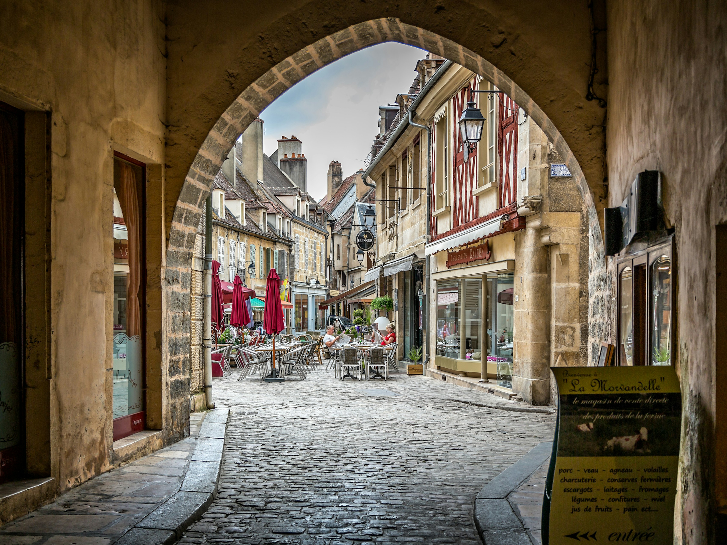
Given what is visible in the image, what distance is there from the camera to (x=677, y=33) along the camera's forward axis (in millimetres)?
3312

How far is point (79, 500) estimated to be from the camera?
451 cm

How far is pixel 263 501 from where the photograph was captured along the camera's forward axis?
15.5ft

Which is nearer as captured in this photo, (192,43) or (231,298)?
(192,43)

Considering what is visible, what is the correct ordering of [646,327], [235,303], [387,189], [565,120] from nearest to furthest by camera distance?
[646,327] → [565,120] → [235,303] → [387,189]

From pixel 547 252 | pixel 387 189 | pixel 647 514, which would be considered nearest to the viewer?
pixel 647 514

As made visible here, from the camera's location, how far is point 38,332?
4577mm

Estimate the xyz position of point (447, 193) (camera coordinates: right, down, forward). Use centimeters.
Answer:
(159, -149, 1413)

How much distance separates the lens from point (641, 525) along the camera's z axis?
9.44 feet

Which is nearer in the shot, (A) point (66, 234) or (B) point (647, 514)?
(B) point (647, 514)

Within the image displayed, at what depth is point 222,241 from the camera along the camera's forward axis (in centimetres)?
2773

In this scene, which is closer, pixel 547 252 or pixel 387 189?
pixel 547 252

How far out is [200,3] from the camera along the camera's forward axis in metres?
6.32

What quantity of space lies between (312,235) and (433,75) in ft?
102

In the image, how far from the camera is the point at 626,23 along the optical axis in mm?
4807

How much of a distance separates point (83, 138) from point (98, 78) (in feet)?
1.63

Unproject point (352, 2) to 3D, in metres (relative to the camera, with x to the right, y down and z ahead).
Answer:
(-0.09, -2.23, 6.16)

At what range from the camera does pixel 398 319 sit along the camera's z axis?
18244 millimetres

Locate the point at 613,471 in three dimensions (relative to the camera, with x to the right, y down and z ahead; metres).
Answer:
(0.96, 0.76, 2.88)

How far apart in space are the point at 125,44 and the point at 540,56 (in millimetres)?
3195

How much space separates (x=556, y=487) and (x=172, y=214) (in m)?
4.40

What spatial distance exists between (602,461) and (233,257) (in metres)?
27.1

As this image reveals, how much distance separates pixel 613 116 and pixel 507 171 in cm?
557
